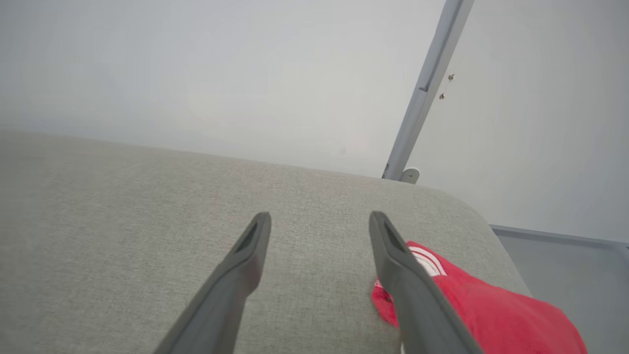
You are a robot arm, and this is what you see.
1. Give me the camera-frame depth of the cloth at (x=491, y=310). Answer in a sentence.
I'd say 15.9 cm.
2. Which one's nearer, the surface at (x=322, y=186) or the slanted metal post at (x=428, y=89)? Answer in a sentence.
I'd say the surface at (x=322, y=186).
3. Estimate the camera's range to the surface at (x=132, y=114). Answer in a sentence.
It's about 49.6 cm away.
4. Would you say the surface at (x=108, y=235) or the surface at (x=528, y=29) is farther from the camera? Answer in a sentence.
The surface at (x=528, y=29) is deeper.
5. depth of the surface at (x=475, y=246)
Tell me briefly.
Around 31.0 cm.
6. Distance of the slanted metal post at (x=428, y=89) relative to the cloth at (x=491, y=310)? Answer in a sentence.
It comes to 44.0 cm.
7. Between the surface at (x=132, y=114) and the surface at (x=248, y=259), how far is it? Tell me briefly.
Straight line: 56.9 cm.
